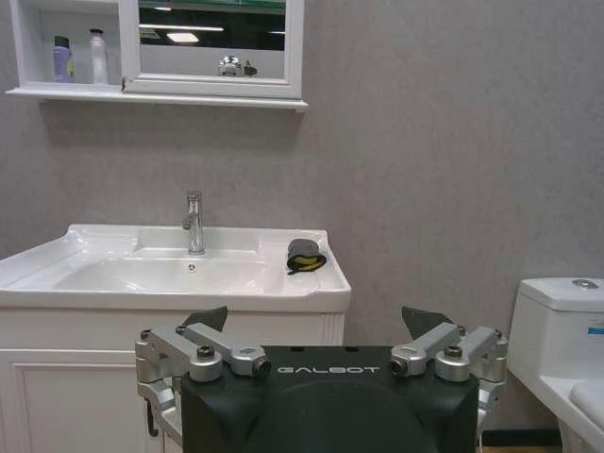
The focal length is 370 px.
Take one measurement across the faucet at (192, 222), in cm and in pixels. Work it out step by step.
Physical size ≈ 19.0 cm
Opposite edges: (191, 191), (194, 254)
Apparent size = √((194 − 191)² + (254 − 191)²) = 63 px
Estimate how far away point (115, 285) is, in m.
0.991
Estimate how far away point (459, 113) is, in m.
1.115
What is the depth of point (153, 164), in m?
1.110
